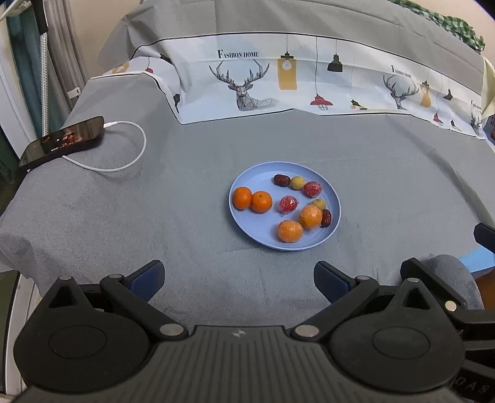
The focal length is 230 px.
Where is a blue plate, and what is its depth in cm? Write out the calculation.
Location: (260, 227)
Edge pixels: (229, 206), (340, 206)
Apparent span = 340 - 229 = 111 px
Real span ≈ 19.6 cm
Distance from the camera = focal length · real span / apparent span = 230 · 19.6 / 111 = 40.6 cm
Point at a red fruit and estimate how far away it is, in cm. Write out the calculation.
Location: (287, 203)
Edge pixels: (282, 213), (293, 196)
Apparent span = √((293 - 282)² + (213 - 196)²) = 20 px
Real span ≈ 3.4 cm
Distance from the camera = focal length · real span / apparent span = 230 · 3.4 / 20 = 39.1 cm
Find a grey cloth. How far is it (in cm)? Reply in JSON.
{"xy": [411, 183], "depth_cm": 44.6}
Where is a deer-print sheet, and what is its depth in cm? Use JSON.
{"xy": [225, 76], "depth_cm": 62.3}
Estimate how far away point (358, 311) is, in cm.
7.0
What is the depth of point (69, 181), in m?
0.24
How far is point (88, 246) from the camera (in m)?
0.22
